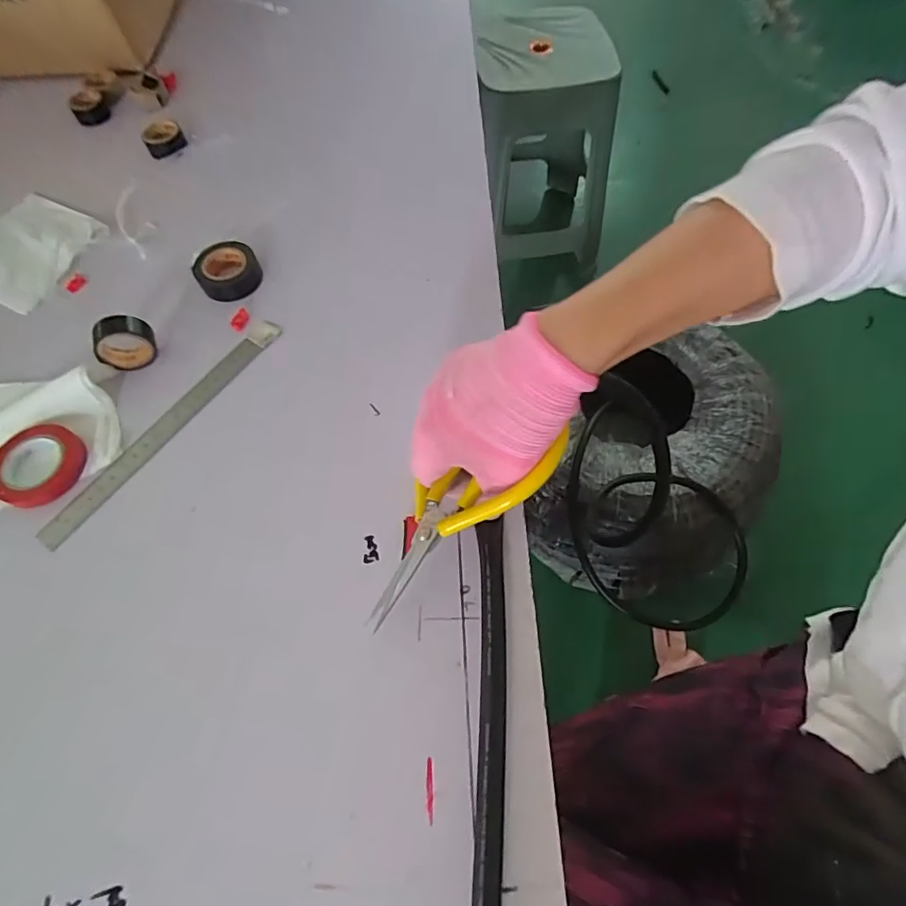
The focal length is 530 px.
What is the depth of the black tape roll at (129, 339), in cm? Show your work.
Edge pixels: (92, 343), (156, 343)
Actual size ≈ 4.9 cm
Size in the image = 156 - 92 = 64 px
Distance from the camera = focal length · actual size / size in the image = 530 · 4.9 / 64 = 40.6 cm
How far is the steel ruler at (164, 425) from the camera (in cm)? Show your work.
Edge pixels: (44, 546), (272, 322)
Actual size ≈ 23.7 cm
Size in the image = √((272 - 44)² + (546 - 322)²) = 320 px
Distance from the camera = focal length · actual size / size in the image = 530 · 23.7 / 320 = 39.3 cm
